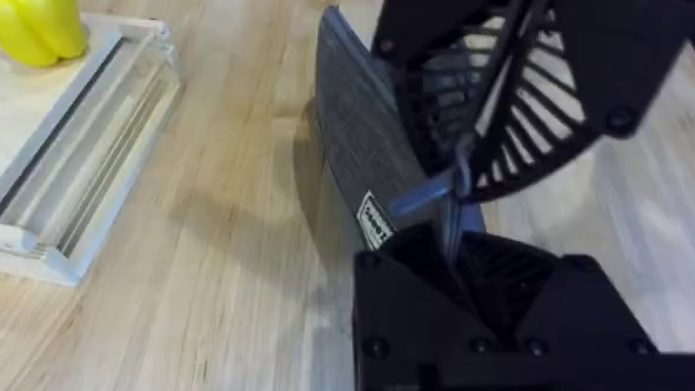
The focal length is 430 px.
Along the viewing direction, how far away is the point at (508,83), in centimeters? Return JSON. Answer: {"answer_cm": 14.1}
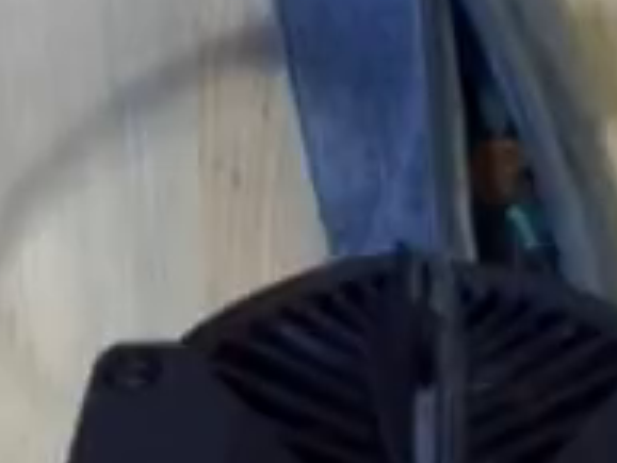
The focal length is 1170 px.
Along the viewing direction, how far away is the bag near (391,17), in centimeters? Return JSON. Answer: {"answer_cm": 28.7}
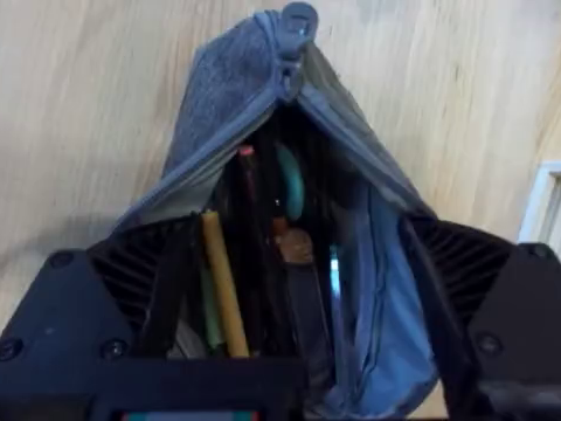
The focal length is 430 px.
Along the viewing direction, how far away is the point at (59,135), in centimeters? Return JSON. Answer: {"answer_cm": 24.0}
